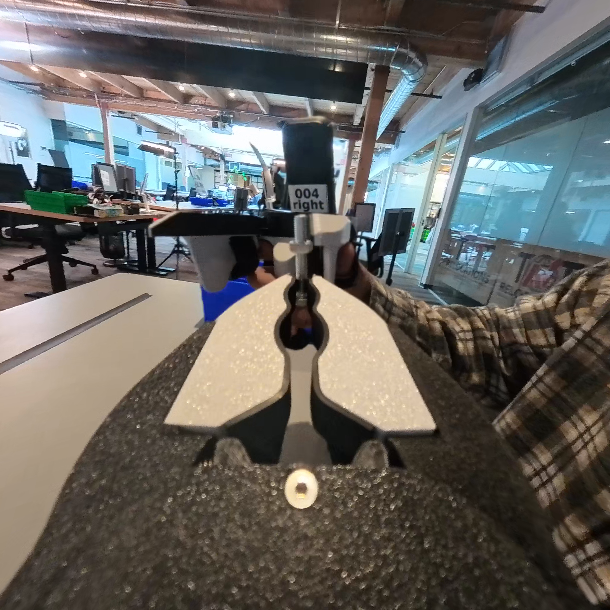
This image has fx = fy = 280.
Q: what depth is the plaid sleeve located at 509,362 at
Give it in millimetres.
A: Somewhere near 358 mm.
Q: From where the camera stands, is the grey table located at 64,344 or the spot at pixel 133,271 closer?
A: The grey table located at 64,344 is nearer.
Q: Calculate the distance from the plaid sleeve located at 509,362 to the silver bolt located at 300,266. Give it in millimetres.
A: Close to 363 mm.
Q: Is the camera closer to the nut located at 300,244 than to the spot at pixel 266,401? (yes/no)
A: No
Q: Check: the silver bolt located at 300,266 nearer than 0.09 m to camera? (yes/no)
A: No
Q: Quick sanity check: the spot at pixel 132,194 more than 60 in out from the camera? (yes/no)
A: Yes
